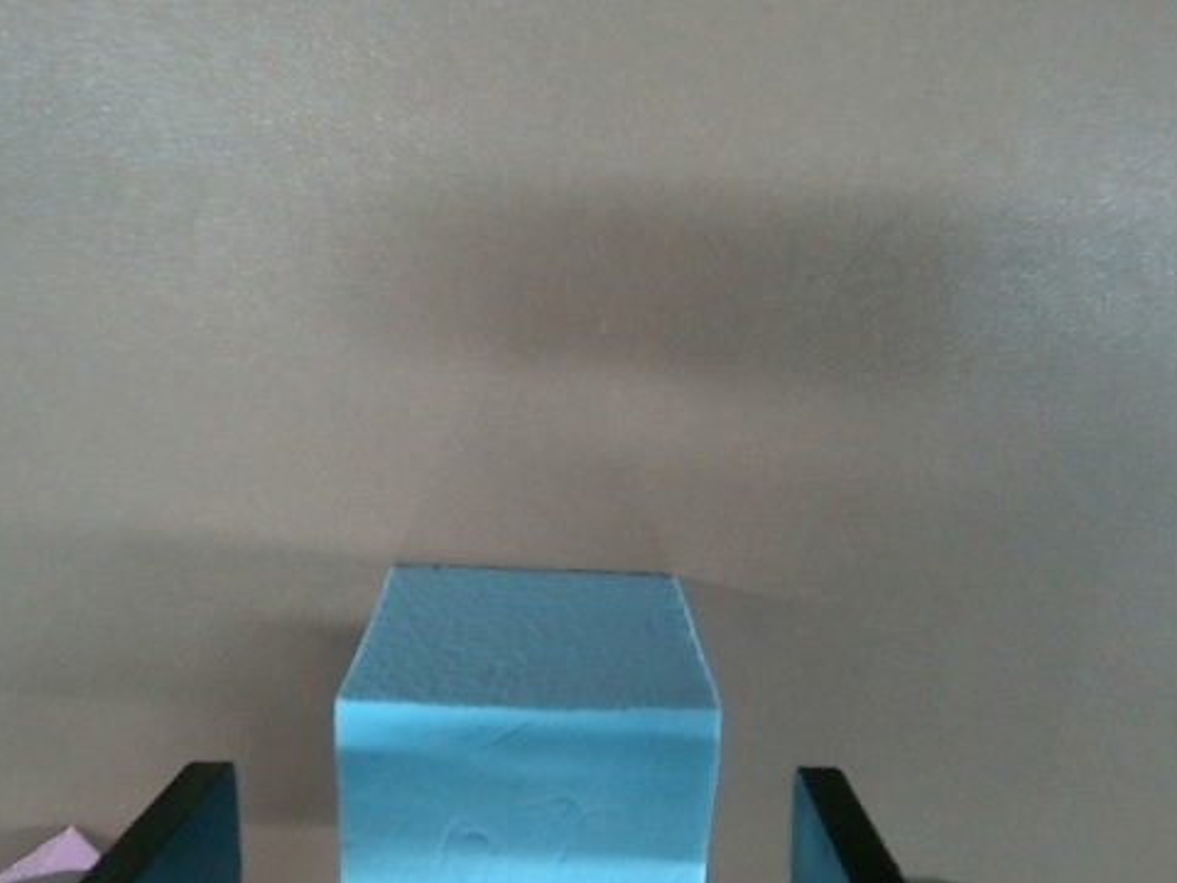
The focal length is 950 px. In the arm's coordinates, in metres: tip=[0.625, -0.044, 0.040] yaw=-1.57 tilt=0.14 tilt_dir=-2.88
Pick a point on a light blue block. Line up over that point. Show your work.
Light blue block: pixel (530, 710)
Where the gripper would land: (514, 821)
Gap right in the image: about 0.004 m
Gap up in the image: about 0.030 m
Image right, in the arm's axes = (cos(yaw), sin(yaw)) = (cos(-1.57), sin(-1.57)) = (0.001, -1.000)
Image up, in the arm's axes = (-sin(yaw), cos(yaw)) = (1.000, 0.001)
Move = gap right * image right + gap up * image up = 0.004 * (0.001, -1.000) + 0.030 * (1.000, 0.001) = (0.030, -0.004) m
Target = tip + move = (0.625, -0.044) + (0.030, -0.004) = (0.655, -0.048) m
Length of the move = sqrt(0.030^2 + (-0.004)^2) = 0.030 m
Lined up already (within 0.02 m)? 0.030 >= 0.02, so no
